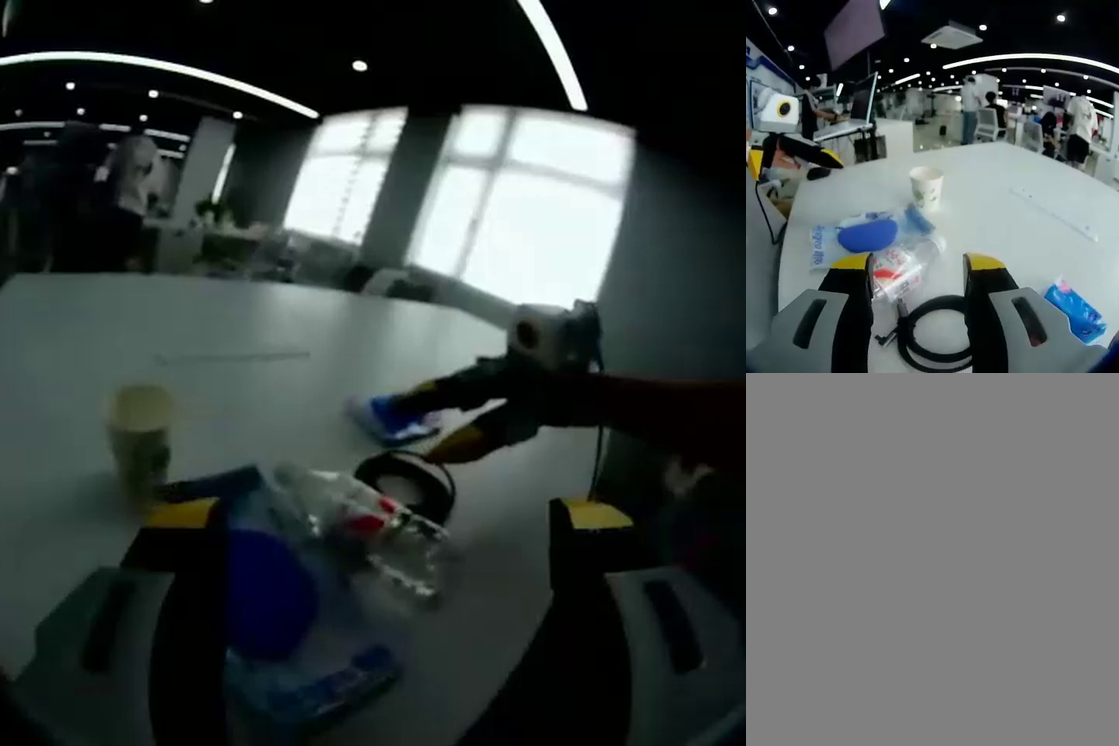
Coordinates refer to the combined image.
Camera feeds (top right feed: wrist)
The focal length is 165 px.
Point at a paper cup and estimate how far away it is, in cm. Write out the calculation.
Position in the image: (926, 186)
Edge pixels: (911, 189), (941, 189)
Size in the image = 941 − 911 = 30 px
Physical size ≈ 5.9 cm
Distance = focal length × physical size / size in the image = 165 × 5.9 / 30 = 32.5 cm
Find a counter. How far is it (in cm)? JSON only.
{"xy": [1037, 234], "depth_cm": 25.3}
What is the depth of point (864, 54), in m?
0.595
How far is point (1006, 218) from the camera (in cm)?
31.2
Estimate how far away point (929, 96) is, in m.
4.872
